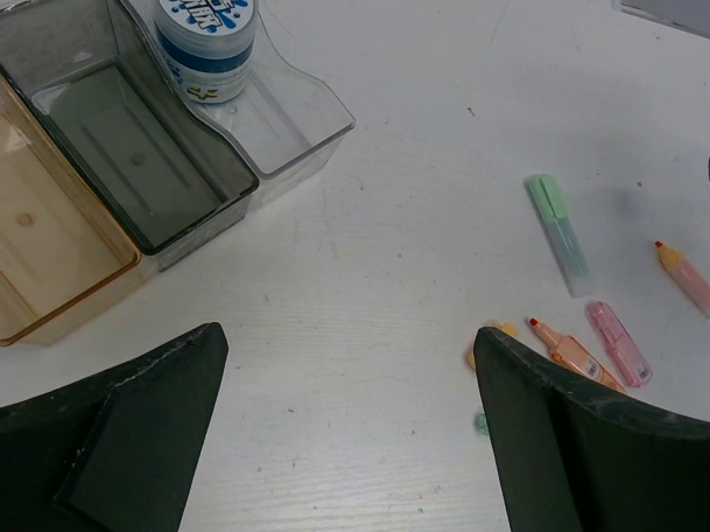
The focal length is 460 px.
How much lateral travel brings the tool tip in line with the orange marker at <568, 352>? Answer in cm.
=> 18 centimetres to the right
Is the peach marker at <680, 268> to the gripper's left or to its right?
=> right
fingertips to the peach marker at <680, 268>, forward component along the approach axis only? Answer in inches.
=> approx. 9 inches
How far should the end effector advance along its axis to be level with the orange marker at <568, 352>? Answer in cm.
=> approx. 12 centimetres
